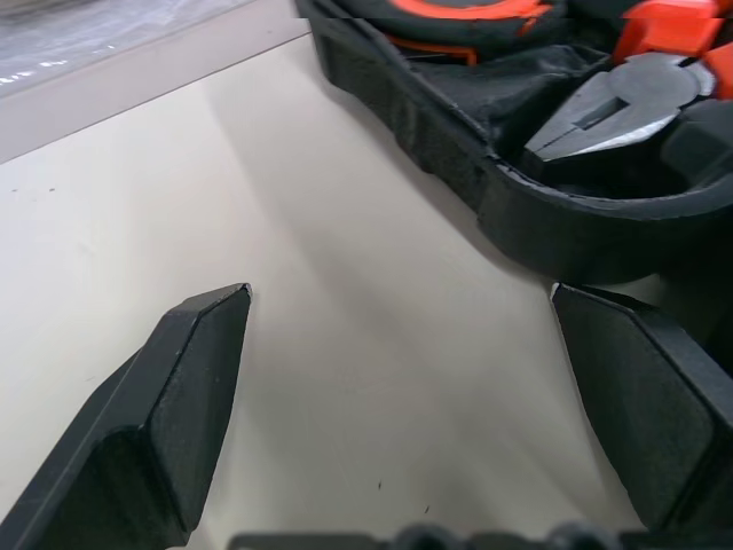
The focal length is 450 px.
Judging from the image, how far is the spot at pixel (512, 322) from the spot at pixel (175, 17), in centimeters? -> ~18.7 cm
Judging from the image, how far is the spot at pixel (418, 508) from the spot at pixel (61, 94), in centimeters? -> ~18.1 cm
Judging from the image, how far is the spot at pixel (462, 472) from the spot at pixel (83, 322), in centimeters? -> ~8.9 cm
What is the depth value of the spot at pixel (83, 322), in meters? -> ~0.103 m
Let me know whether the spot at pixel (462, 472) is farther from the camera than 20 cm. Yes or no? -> no
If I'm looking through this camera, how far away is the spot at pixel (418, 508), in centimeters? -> ~8.1 cm
